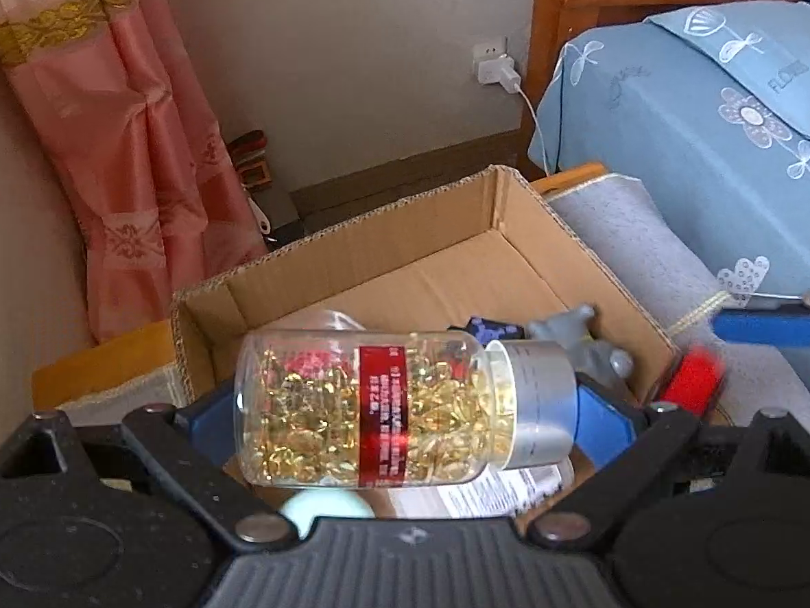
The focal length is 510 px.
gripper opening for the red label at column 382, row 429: 1.1 cm
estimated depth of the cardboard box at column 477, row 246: 39.5 cm
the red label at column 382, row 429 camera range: 11.6 cm
